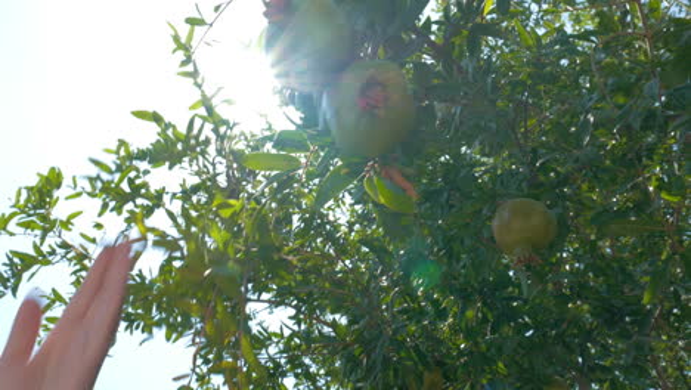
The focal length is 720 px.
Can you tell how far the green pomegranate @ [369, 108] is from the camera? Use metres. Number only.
0.610
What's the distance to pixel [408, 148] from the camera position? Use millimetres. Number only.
655
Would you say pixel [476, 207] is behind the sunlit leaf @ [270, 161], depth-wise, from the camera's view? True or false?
True
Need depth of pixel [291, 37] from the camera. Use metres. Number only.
0.625
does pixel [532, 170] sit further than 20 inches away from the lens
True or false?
True
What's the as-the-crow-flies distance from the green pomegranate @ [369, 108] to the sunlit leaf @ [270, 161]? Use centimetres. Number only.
12.0
